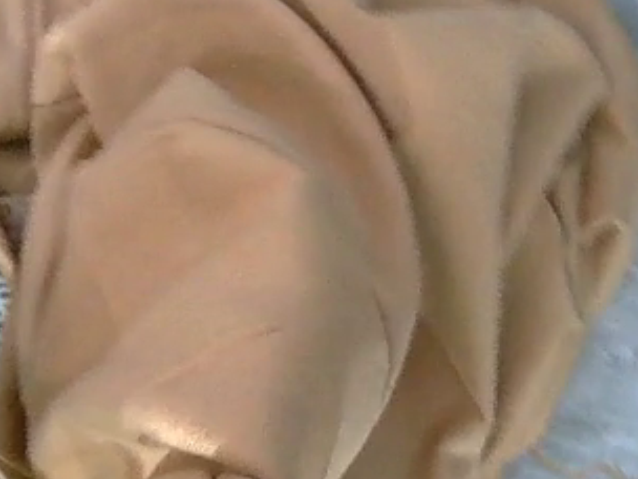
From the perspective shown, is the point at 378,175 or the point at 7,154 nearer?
the point at 378,175

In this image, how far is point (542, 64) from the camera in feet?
0.593

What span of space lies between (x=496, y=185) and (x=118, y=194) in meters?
0.079

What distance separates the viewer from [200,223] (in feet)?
0.532

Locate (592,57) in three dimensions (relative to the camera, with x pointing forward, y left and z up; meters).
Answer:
(0.187, -0.060, 0.040)

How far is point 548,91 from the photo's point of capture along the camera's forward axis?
0.181 metres

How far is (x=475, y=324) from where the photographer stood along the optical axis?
0.566 ft

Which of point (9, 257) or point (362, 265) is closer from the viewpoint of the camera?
point (362, 265)

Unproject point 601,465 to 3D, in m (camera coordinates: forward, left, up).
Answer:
(0.191, -0.066, -0.053)

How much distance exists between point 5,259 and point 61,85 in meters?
0.050

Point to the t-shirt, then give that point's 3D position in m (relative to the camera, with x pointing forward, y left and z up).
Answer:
[292,164], at (0.154, 0.005, 0.013)

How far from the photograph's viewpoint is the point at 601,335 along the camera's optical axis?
0.194 meters

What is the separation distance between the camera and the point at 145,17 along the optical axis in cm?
19.9

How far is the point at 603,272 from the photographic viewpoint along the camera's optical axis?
187 millimetres

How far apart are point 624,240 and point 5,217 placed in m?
0.160

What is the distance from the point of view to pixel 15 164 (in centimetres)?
23.5

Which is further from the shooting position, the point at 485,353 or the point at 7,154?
the point at 7,154
